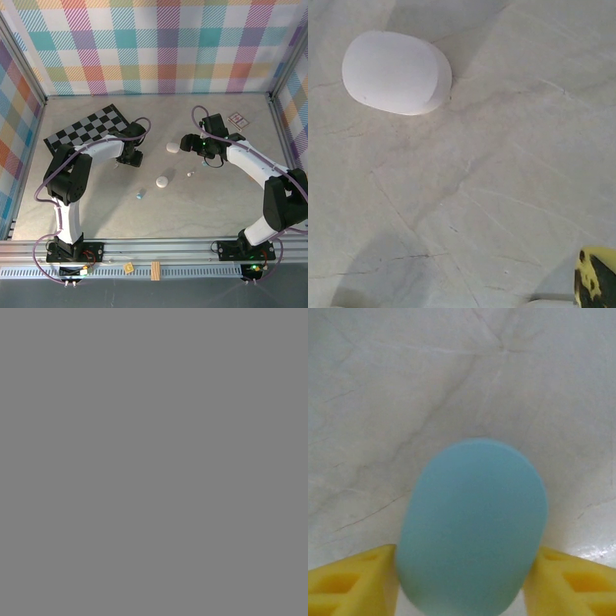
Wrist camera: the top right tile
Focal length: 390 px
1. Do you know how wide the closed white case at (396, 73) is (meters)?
0.040
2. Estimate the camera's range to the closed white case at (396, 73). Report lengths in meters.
0.196
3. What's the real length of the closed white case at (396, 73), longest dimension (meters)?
0.061
